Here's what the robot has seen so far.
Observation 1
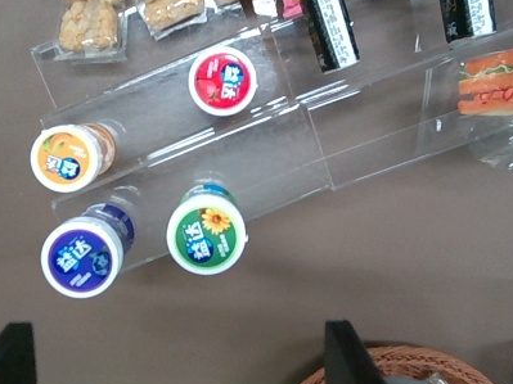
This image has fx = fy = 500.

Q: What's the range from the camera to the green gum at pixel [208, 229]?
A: 13.5 inches
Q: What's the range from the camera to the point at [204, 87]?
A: 15.4 inches
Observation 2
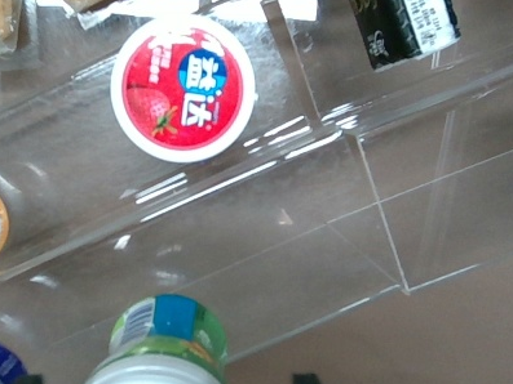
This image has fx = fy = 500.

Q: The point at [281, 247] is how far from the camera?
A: 14.5 inches
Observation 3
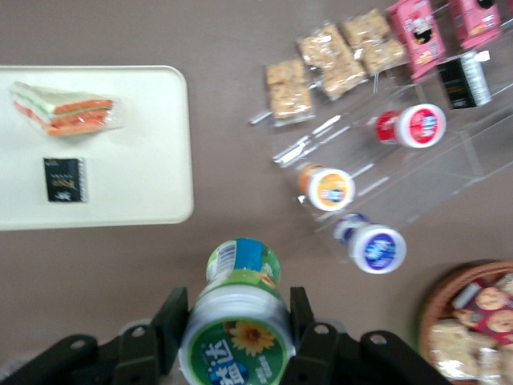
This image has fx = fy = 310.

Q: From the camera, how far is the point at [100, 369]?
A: 3.7 inches
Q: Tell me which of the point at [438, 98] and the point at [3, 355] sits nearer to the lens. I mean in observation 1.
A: the point at [3, 355]
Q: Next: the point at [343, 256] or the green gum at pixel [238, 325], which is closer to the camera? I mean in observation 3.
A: the green gum at pixel [238, 325]
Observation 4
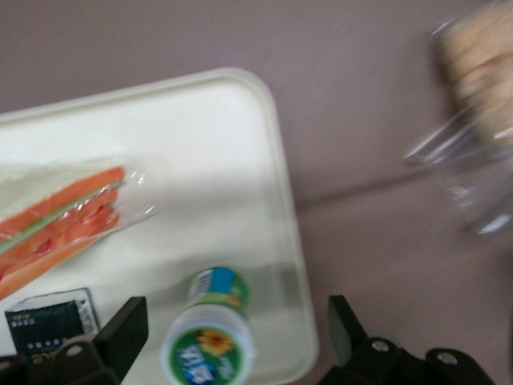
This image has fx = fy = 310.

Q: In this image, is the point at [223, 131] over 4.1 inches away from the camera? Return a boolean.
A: true
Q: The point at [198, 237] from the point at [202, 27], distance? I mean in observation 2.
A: 7.7 inches
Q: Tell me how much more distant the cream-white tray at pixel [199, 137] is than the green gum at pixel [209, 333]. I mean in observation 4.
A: 2.5 inches
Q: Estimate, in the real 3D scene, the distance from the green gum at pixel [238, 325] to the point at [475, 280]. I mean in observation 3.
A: 24.6 inches
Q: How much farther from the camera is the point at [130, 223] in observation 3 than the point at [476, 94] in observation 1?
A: 5.6 inches
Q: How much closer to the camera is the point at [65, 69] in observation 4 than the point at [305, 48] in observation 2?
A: 4.7 inches
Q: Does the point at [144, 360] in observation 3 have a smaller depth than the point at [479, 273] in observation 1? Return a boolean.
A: true
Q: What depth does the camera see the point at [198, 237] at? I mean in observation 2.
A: 13.9 inches
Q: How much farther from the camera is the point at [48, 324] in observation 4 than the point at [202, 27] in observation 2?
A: 2.1 inches
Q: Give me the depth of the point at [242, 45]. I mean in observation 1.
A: 21.4 inches
